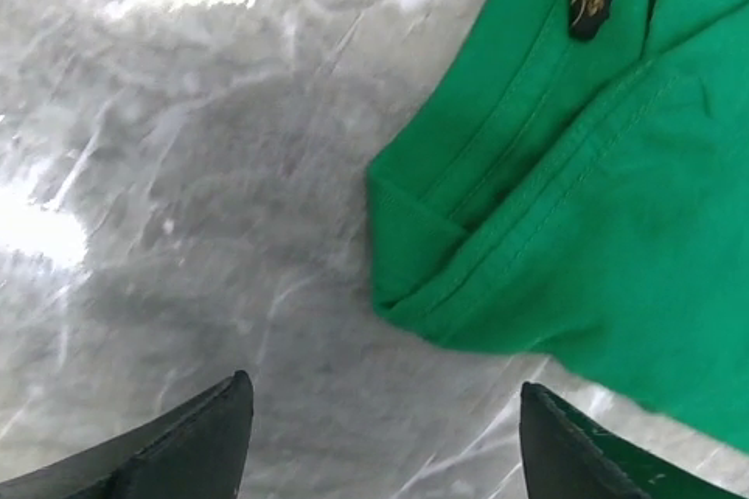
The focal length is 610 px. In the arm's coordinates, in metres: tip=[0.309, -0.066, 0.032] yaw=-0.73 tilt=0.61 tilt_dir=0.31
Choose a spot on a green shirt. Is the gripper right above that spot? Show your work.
Green shirt: pixel (659, 193)
Spot straight below the gripper: (360, 357)
Gap right in the picture ≈ 0.077 m
Gap up in the picture ≈ 0.045 m
Picture right, in the arm's axes = (cos(yaw), sin(yaw)) = (cos(-0.73), sin(-0.73)) = (0.745, -0.667)
Picture up, in the arm's axes = (-sin(yaw), cos(yaw)) = (0.667, 0.745)
Move = gap right × picture right + gap up × picture up = 0.077 × (0.745, -0.667) + 0.045 × (0.667, 0.745) = (0.087, -0.018) m
Goal = tip + move = (0.309, -0.066) + (0.087, -0.018) = (0.396, -0.084) m
Distance to move = √(0.087² + (-0.018)²) = 0.089 m
Lined up (within 0.02 m)? 0.089 ≥ 0.02, so no
